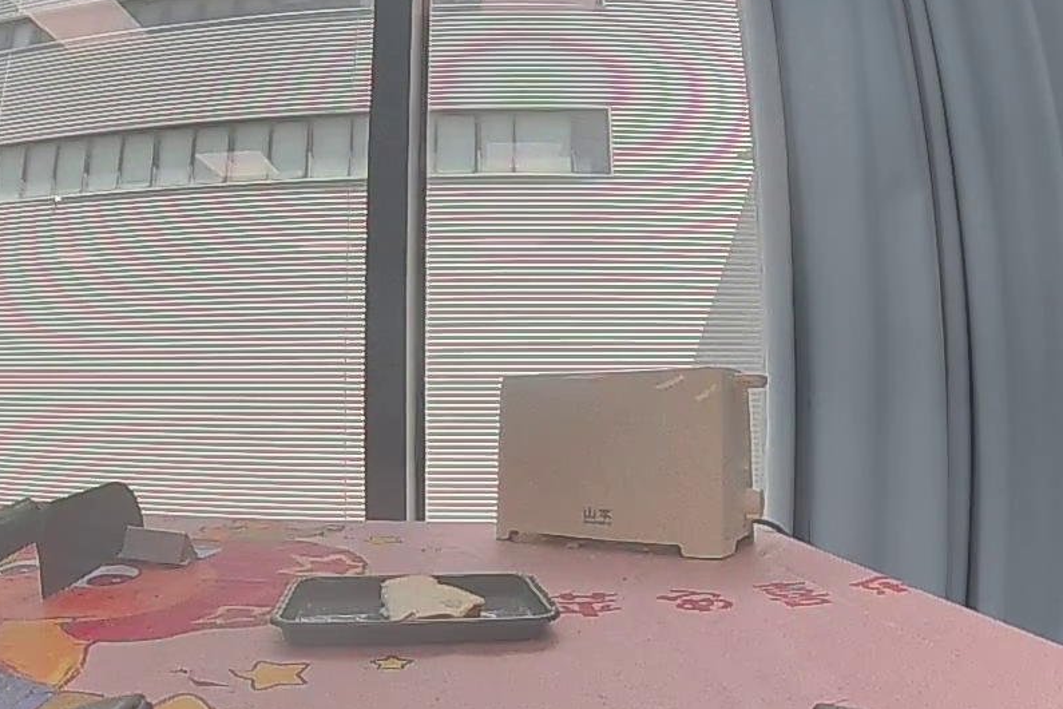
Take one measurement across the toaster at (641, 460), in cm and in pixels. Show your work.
Actual span ≈ 22.9 cm
Edge pixels: (499, 456), (750, 464)
Apparent span = √((750 - 499)² + (464 - 456)²) = 251 px
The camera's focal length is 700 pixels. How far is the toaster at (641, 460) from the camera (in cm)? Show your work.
Depth = focal length × actual span / apparent span = 700 × 22.9 / 251 = 63.9 cm
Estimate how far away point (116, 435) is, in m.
1.149
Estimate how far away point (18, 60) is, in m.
1.196
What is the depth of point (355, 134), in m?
1.142
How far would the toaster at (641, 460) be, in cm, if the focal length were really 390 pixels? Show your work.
Depth = focal length × actual span / apparent span = 390 × 22.9 / 251 = 35.6 cm
